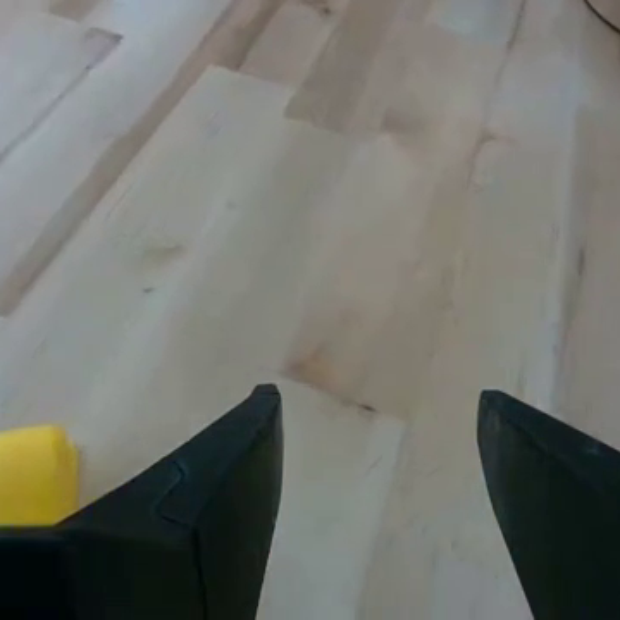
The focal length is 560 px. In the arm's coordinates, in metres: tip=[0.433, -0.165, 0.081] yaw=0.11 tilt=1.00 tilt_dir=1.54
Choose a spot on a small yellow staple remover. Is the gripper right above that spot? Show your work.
Small yellow staple remover: at (30, 474)
Where the gripper would land: (325, 504)
Error right in the image ~ -0.074 m
Error up in the image ~ -0.003 m
Image right, in the arm's axes = (cos(yaw), sin(yaw)) = (cos(0.11), sin(0.11)) = (0.994, 0.110)
Image up, in the arm's axes = (-sin(yaw), cos(yaw)) = (-0.110, 0.994)
Move = error right * image right + error up * image up = -0.074 * (0.994, 0.110) + (-0.003) * (-0.110, 0.994) = (-0.073, -0.011) m
New position = tip + move = (0.433, -0.165) + (-0.073, -0.011) = (0.360, -0.176) m
Length of the move = sqrt((-0.073)**2 + (-0.011)**2) = 0.074 m
Lined up (within 0.02 m)? 0.074 >= 0.02, so no
